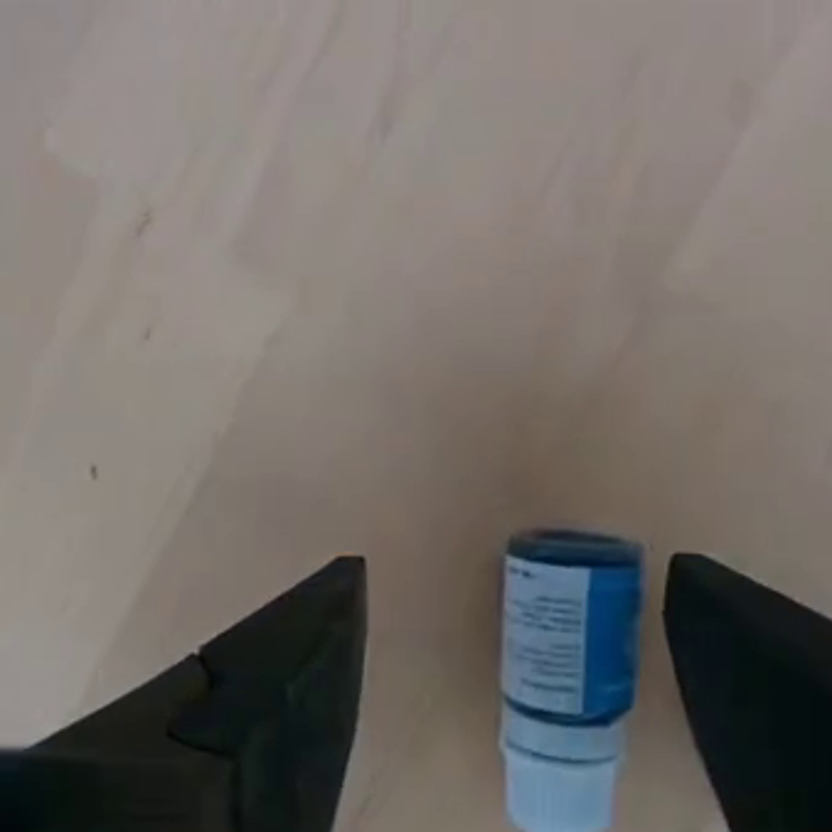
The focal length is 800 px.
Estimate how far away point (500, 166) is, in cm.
12.2
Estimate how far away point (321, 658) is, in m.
0.080
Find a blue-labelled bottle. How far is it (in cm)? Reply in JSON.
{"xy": [574, 569], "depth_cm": 9.9}
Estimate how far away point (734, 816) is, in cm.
8.6
